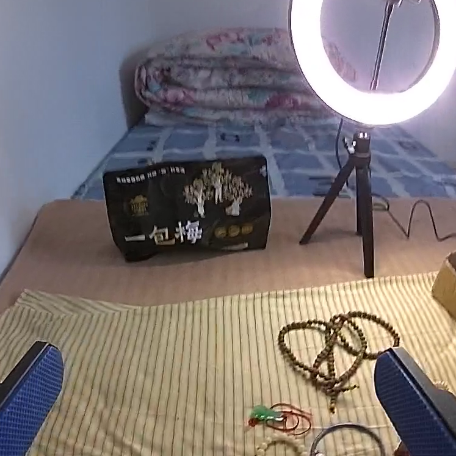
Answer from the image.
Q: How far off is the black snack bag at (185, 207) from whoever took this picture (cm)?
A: ~52.8cm
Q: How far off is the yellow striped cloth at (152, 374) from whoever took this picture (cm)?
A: ~37.9cm
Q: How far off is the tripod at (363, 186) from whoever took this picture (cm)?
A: ~49.4cm
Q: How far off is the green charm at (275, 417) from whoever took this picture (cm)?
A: ~32.8cm
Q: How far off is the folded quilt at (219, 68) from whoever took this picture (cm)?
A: ~114.2cm
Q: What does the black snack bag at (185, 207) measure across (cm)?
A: ~12.0cm
